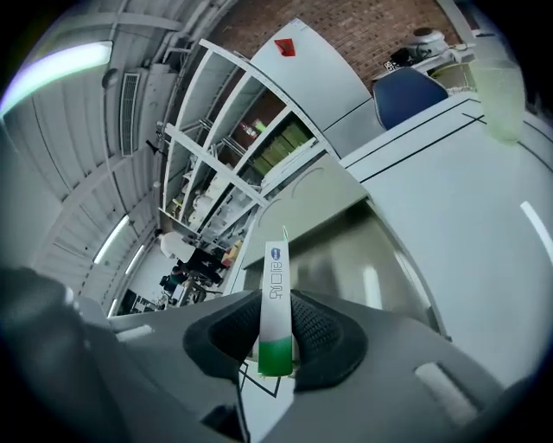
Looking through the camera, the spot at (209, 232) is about 2398 mm away.
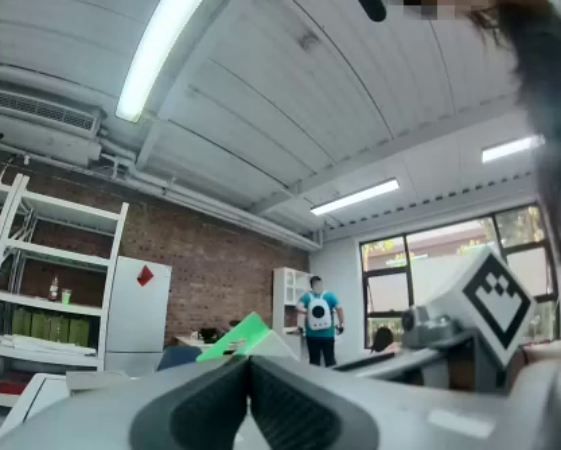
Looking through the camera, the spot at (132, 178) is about 1973 mm away.
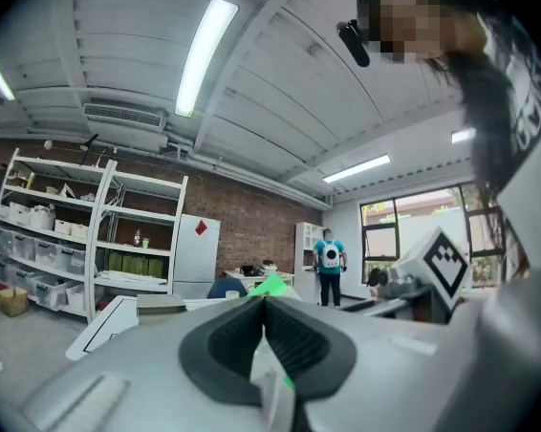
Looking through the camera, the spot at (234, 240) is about 2599 mm away.
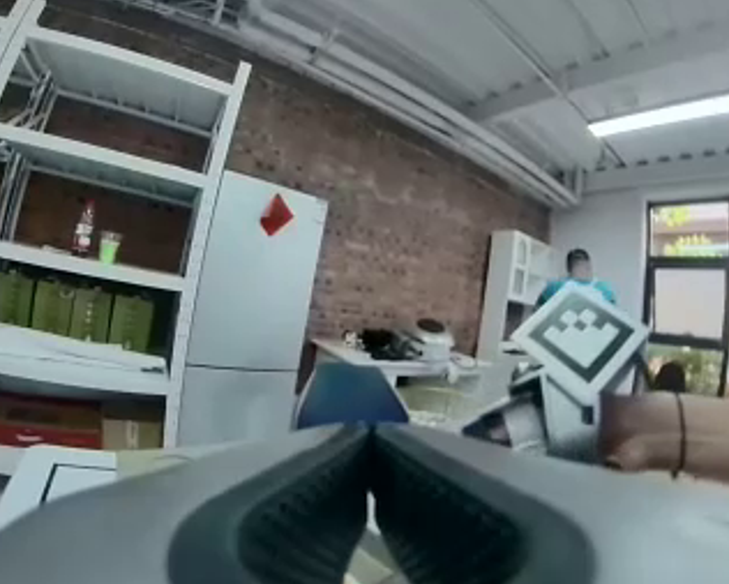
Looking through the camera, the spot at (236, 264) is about 1431 mm away.
